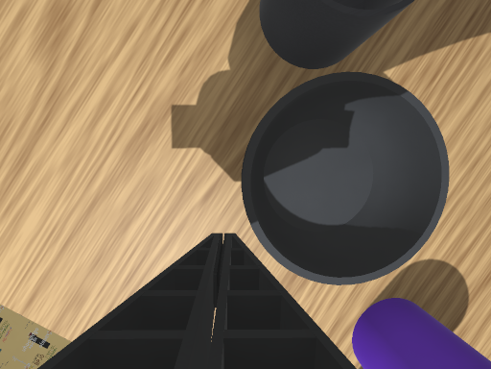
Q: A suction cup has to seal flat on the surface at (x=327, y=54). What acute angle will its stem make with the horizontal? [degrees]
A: 0°
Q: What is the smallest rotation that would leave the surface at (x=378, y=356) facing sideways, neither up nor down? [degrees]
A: 0°
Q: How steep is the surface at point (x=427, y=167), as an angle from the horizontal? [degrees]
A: 87°
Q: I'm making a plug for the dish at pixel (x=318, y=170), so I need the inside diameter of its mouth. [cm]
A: 11.4cm
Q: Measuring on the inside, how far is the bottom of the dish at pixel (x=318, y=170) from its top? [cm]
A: 5.0cm
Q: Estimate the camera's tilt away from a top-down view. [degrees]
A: 7°
